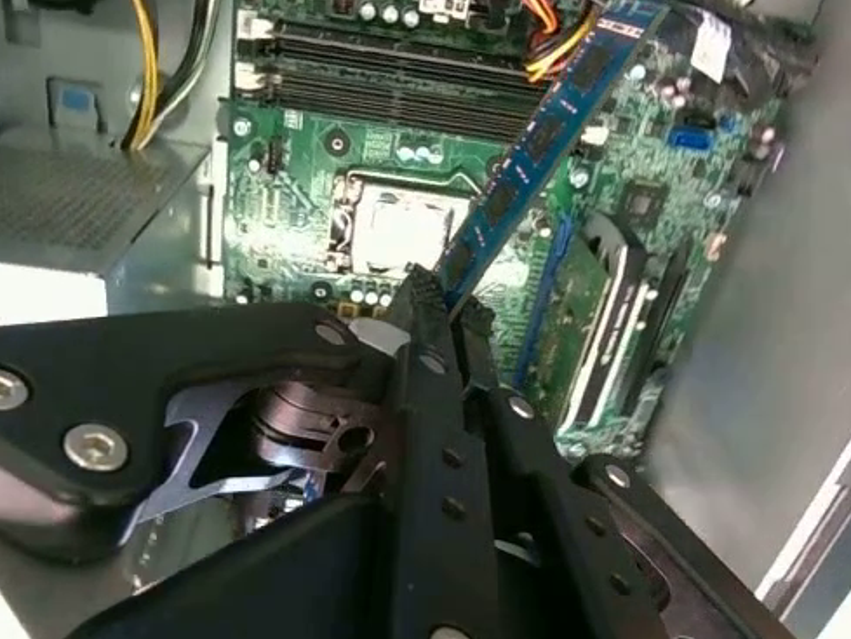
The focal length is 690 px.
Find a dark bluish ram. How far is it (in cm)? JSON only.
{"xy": [627, 23], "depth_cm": 14.2}
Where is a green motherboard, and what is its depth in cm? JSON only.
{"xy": [369, 136], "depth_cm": 31.2}
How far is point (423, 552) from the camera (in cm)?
7.4
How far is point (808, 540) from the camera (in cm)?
23.8
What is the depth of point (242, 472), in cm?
10.7
